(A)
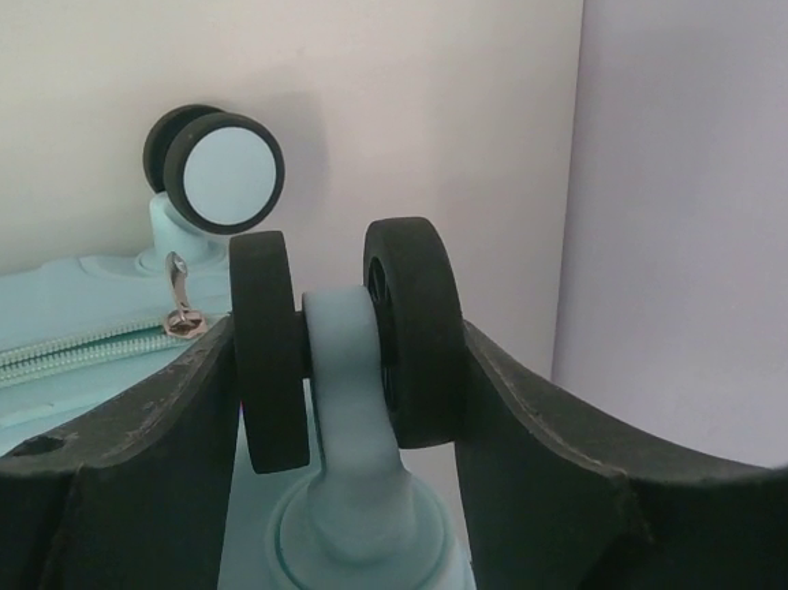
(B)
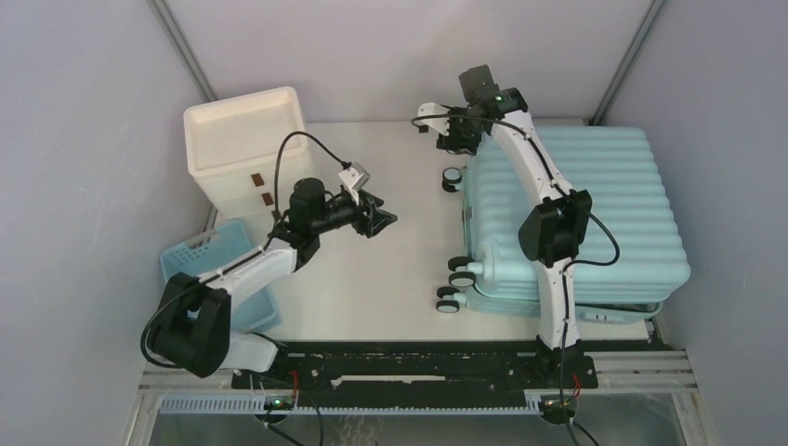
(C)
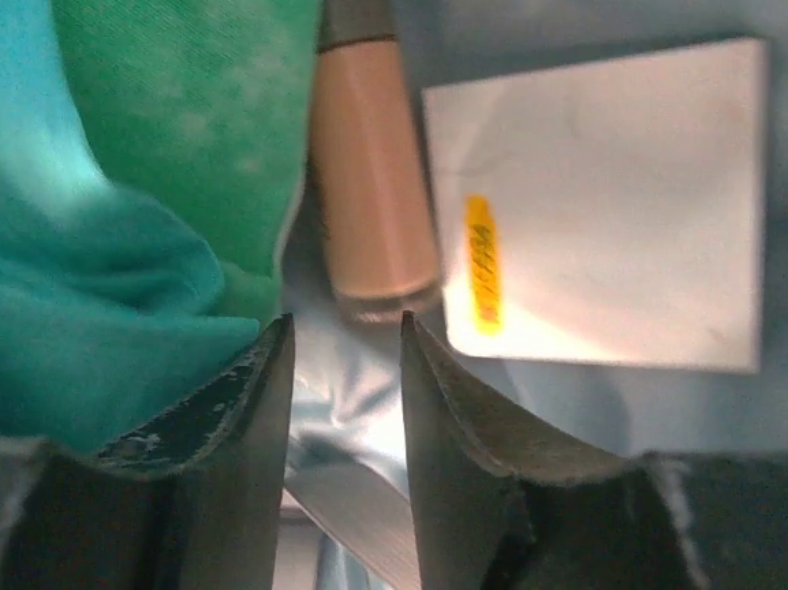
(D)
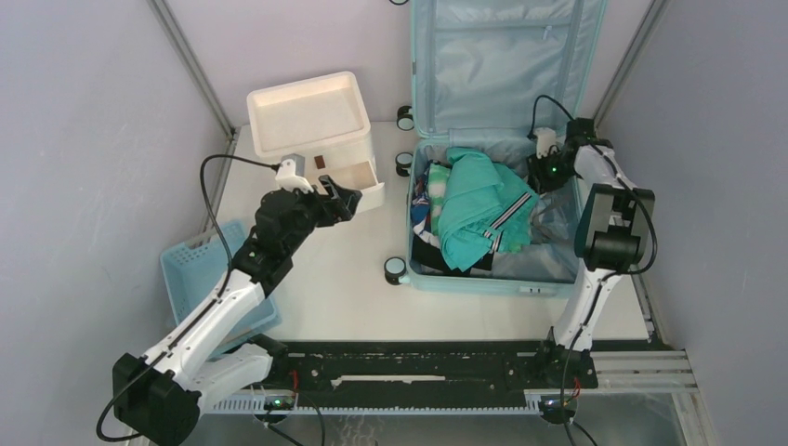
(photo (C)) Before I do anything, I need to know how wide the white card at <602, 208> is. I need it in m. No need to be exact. A grasp on the white card at <602, 208> requires a jaw opening of about 0.08 m.
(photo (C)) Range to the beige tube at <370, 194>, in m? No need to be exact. The distance from the camera to the beige tube at <370, 194> is 0.14 m.
